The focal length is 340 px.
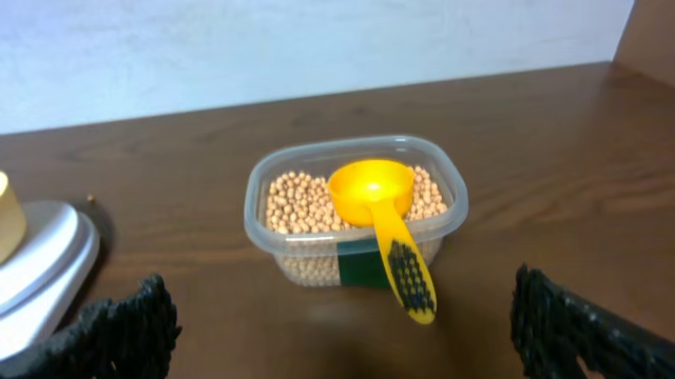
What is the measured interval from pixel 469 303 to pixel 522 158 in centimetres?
21.7

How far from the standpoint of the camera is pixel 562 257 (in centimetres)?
27.7

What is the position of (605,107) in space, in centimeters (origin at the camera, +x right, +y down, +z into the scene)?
(37.4, -11.0, 46.7)

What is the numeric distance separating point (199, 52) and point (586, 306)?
55.5 cm

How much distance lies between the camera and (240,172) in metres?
0.413

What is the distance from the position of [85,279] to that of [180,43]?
0.355m

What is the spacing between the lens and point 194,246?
1.053 ft

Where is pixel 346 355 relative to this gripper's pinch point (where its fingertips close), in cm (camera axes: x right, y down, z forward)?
(0.8, 7.8, 13.5)

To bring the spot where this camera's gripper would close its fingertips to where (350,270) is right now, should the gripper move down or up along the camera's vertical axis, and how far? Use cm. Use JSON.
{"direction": "down", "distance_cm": 2.5}

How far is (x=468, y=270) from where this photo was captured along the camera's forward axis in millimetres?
275

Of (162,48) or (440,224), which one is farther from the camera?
(162,48)

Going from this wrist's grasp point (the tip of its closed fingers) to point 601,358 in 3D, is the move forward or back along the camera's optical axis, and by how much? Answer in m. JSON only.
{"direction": "back", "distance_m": 0.030}

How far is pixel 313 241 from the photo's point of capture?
218 mm

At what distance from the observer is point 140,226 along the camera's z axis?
1.144 ft

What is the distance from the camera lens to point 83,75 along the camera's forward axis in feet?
1.680

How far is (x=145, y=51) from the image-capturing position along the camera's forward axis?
50.0cm

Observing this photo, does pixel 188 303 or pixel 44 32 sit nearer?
pixel 188 303

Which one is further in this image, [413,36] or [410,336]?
[413,36]

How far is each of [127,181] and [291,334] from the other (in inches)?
12.04

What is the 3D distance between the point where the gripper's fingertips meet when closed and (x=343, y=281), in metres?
0.169

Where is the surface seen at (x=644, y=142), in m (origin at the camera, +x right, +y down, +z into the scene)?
(0.364, -0.053, 0.397)

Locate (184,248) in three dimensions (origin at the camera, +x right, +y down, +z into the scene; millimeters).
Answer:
(-141, 58, 320)

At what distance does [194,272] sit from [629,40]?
0.740 metres

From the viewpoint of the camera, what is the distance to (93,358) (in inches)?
2.58

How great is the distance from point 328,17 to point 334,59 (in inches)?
2.44

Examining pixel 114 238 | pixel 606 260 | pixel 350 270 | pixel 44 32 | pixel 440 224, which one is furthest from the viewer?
pixel 44 32

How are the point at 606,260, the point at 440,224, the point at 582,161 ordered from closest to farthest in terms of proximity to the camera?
1. the point at 440,224
2. the point at 606,260
3. the point at 582,161
